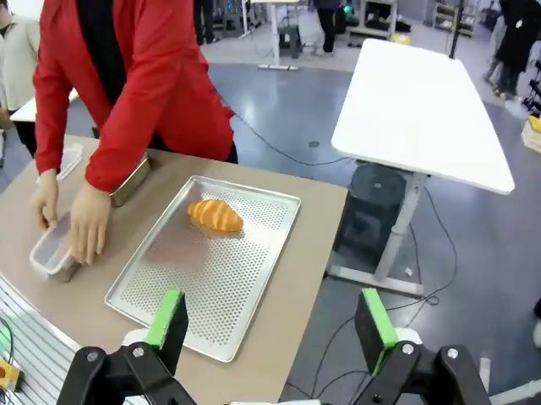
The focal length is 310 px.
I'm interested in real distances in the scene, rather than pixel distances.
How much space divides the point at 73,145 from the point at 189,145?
1.701ft

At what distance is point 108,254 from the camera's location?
65.4 centimetres

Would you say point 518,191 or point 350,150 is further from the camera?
point 518,191

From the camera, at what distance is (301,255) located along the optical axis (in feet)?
2.062

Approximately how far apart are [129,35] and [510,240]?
2239 mm

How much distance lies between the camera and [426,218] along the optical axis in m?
1.752

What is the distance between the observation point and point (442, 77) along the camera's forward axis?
4.054 ft

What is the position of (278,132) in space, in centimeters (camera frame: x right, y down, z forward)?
(5.6, -62.5, 243.7)

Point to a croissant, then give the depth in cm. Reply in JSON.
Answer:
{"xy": [215, 215], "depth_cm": 66.1}

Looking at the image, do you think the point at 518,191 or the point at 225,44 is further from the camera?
the point at 225,44

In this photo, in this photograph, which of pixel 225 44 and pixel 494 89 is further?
pixel 225 44

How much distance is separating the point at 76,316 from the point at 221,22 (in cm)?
478.5

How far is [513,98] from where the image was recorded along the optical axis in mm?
2818

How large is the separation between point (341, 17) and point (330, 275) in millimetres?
3274

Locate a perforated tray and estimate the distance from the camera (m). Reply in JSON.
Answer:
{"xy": [203, 286], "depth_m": 0.590}

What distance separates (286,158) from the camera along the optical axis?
7.275 ft

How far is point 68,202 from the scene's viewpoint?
2.577ft

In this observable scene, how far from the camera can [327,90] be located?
288.3 cm

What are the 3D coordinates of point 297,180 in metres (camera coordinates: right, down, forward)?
(0.065, -0.074, 0.781)
